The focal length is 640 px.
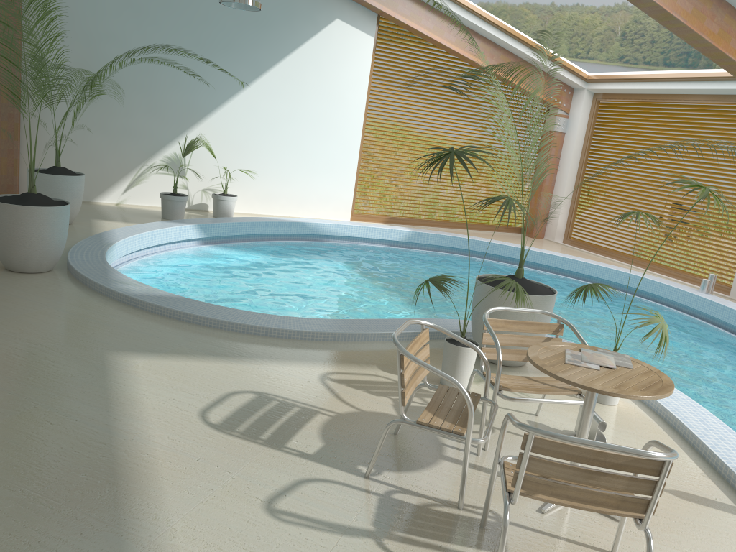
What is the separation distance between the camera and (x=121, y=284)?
5.61 meters

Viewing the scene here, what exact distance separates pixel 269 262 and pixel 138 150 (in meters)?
3.13

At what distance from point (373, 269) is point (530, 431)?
7029 mm

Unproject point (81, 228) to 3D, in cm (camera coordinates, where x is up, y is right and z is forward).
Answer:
(60, -362, 806)

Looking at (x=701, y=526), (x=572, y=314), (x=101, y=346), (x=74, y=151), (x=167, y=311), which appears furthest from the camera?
(x=74, y=151)

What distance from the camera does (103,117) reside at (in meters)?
9.72

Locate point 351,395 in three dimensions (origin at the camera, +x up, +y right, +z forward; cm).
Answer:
(-78, -11, 418)

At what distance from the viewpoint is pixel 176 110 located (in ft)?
33.2

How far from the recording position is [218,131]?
412 inches

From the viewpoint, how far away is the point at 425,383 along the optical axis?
141 inches

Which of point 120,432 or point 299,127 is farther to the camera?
point 299,127

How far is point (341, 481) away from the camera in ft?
10.3

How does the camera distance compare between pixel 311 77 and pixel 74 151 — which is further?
pixel 311 77

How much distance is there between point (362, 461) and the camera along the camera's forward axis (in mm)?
3373

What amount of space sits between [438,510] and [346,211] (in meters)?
9.05

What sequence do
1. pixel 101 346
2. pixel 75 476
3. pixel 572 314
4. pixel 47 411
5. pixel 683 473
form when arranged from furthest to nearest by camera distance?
1. pixel 572 314
2. pixel 101 346
3. pixel 683 473
4. pixel 47 411
5. pixel 75 476

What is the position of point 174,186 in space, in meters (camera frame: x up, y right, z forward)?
(1.33, -2.89, 9.50)

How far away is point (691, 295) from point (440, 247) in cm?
418

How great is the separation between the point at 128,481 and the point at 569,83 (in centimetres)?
1175

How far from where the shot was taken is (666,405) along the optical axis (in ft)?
15.0

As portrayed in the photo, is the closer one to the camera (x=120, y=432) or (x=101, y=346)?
(x=120, y=432)

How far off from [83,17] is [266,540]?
9.04 m

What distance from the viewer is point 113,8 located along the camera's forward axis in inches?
370
